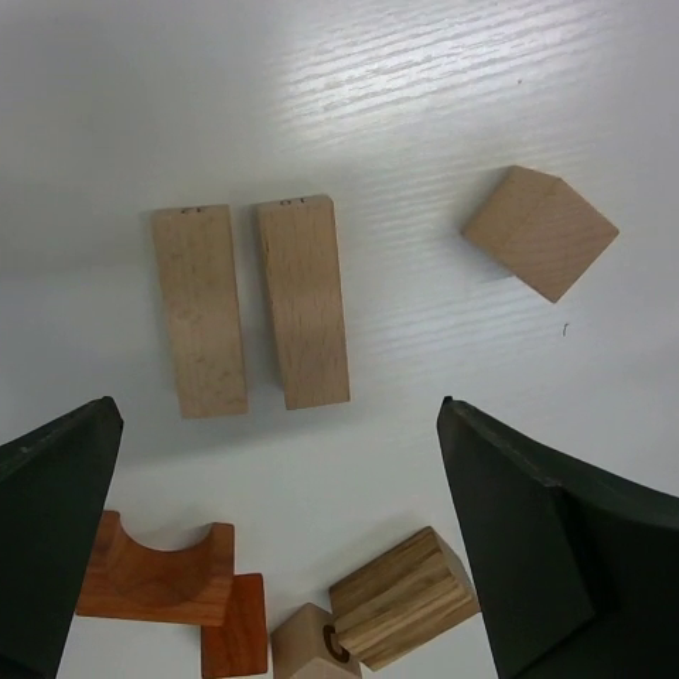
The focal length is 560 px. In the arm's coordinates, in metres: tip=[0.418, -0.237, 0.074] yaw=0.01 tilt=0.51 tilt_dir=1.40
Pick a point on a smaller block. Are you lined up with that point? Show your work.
Smaller block: at (306, 650)
Where the gripper would land: (266, 329)
Gap right in the picture ~ 0.012 m
Gap up in the picture ~ -0.151 m
Picture right, in the arm's axes = (cos(yaw), sin(yaw)) = (cos(0.01), sin(0.01)) = (1.000, 0.010)
Picture up, in the arm's axes = (-sin(yaw), cos(yaw)) = (-0.010, 1.000)
Move = gap right * picture right + gap up * picture up = 0.012 * (1.000, 0.010) + (-0.151) * (-0.010, 1.000) = (0.014, -0.151) m
Target = tip + move = (0.418, -0.237) + (0.014, -0.151) = (0.432, -0.388) m
Length of the move = sqrt(0.014**2 + (-0.151)**2) = 0.152 m
Lined up (within 0.02 m)? 0.152 >= 0.02, so no
